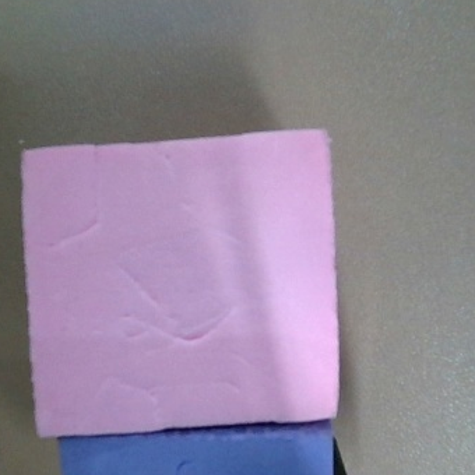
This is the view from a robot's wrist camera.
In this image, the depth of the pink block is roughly 10.5 cm.
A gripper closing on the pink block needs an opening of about 6.0 cm.
